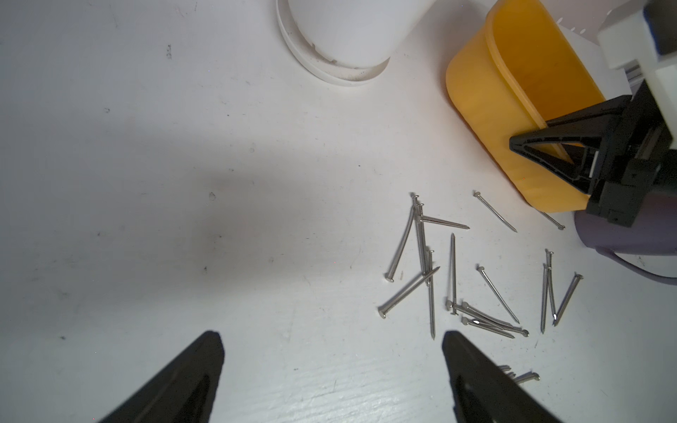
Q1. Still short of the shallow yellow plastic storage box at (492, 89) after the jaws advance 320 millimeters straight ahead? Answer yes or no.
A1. no

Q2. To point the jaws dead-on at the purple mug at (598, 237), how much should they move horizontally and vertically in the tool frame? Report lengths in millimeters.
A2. right: 356 millimeters, then down: 90 millimeters

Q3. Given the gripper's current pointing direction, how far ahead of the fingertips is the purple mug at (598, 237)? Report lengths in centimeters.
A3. ~20.6 centimeters

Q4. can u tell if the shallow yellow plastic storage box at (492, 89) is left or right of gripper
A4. right

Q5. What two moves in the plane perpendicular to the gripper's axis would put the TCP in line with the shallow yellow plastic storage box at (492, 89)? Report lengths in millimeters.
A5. right: 159 millimeters, then up: 80 millimeters

